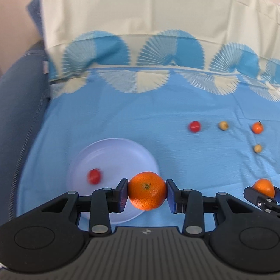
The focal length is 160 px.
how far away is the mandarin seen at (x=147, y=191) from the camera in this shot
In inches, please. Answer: 5.0
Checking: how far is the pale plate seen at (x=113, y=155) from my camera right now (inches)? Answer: 14.5
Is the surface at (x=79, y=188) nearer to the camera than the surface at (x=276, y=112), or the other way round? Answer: surface at (x=79, y=188)
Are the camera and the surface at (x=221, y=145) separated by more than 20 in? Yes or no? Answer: no
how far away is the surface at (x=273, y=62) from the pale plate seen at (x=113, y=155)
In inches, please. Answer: 34.2
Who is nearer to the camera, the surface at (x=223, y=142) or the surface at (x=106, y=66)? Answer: surface at (x=223, y=142)
